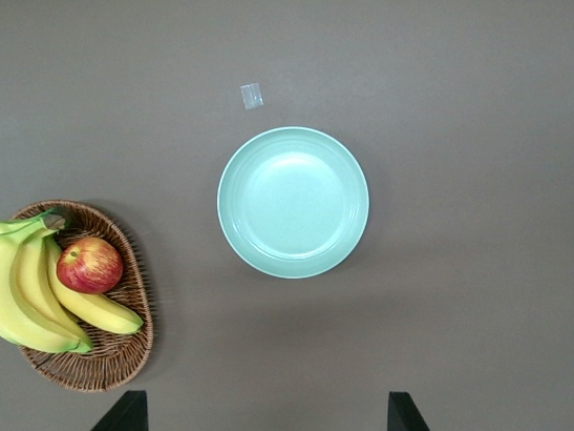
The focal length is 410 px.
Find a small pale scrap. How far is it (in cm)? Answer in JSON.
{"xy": [253, 100], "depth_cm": 53.0}
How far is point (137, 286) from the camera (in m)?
0.56
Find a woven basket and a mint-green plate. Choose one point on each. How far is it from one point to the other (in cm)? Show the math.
Woven basket: pixel (118, 357), depth ≈ 59.5 cm
Mint-green plate: pixel (293, 195), depth ≈ 54.6 cm
Difference in the image plane ≈ 34.7 cm
Depth difference = 59.5 - 54.6 = 4.9 cm
Straight-line distance = √(difference in the image plane² + depth difference²) = √(34.7² + 4.9²) = 35.0 cm
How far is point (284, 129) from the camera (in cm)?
51.2
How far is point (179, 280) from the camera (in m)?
0.58
